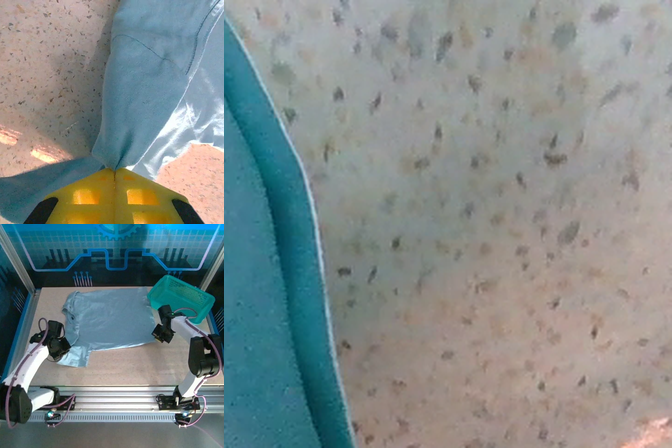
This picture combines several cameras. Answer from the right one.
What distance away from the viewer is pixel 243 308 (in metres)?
0.12

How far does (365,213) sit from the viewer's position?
0.12 m

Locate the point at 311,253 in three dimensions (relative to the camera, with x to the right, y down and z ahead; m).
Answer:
(-0.023, 0.005, 0.121)

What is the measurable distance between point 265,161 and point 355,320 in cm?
3.2

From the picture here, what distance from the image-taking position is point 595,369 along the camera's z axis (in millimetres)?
129

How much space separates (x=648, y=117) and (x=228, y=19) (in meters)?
0.07

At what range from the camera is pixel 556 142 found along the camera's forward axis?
0.12m

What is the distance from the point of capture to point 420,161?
0.397ft

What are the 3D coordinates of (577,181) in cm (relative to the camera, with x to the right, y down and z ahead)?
(2.0, -0.6, 12.1)

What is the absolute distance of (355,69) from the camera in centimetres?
11.7

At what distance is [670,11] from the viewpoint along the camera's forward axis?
0.11 metres

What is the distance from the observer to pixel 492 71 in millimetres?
117

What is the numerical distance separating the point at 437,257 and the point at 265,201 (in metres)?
0.03

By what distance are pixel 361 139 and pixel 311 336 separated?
0.111 ft

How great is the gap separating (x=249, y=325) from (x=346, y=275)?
19 millimetres

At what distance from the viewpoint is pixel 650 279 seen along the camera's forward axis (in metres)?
0.12

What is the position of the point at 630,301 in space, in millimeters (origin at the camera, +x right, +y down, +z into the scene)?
(30, 13, 125)
